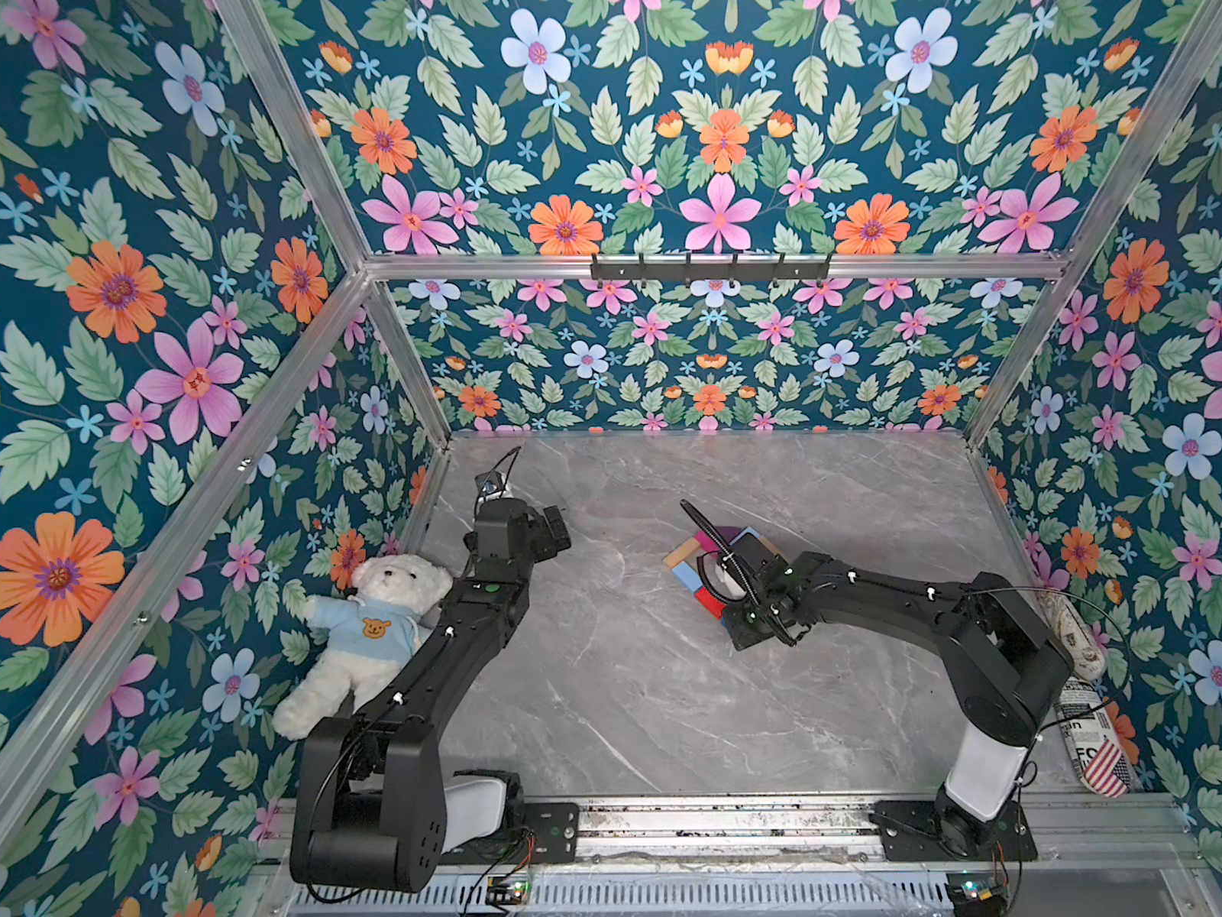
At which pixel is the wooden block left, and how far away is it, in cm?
(671, 562), 100.7 cm
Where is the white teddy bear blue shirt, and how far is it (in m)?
(367, 630), 0.849 m
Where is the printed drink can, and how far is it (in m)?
(1097, 743), 0.796 m
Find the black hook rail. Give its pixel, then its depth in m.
(612, 265), 0.939 m
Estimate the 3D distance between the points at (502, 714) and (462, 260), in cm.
74.6
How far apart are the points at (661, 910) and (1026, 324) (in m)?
1.126
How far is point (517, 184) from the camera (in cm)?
85.9
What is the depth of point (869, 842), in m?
0.746
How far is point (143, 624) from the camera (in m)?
0.548
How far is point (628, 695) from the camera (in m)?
0.877
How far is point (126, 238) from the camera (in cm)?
57.3
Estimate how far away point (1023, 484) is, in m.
1.110
